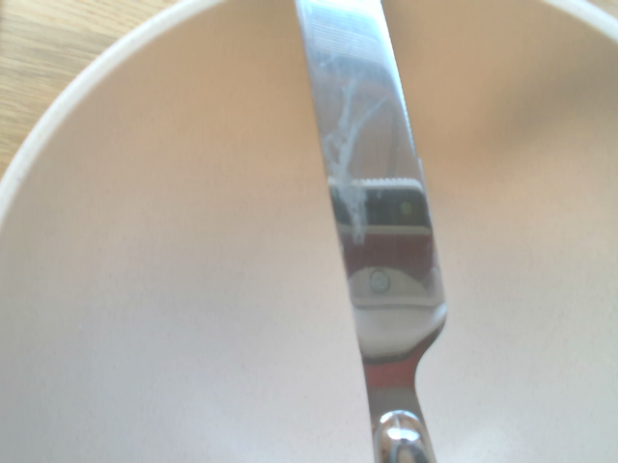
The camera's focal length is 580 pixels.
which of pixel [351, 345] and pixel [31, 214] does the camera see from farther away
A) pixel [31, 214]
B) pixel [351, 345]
B) pixel [351, 345]
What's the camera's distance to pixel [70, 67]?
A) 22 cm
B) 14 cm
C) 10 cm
A) 22 cm
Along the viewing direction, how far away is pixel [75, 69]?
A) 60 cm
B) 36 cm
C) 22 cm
C) 22 cm
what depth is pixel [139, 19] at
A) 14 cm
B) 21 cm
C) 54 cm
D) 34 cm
B) 21 cm
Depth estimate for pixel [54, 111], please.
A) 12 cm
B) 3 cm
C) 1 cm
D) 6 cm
A) 12 cm
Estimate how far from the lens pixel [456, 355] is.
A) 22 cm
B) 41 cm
A) 22 cm
